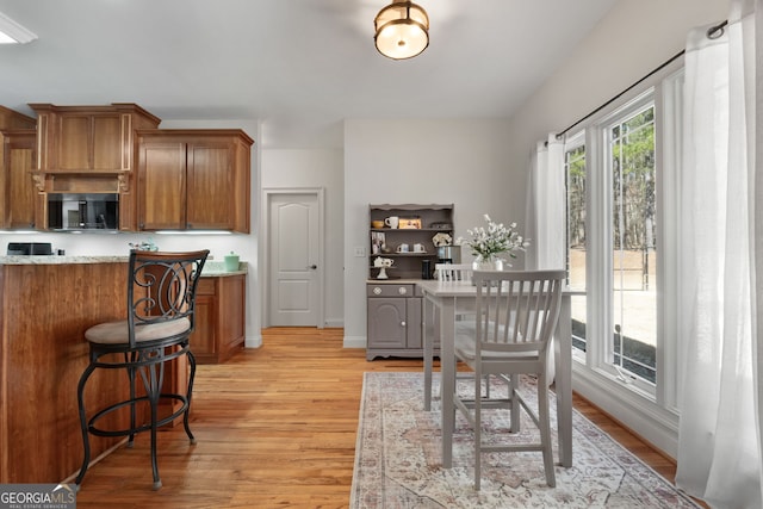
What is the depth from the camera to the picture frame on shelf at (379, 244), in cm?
435.9
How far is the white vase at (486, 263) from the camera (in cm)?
255.1
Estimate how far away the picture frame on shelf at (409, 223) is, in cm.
434.8
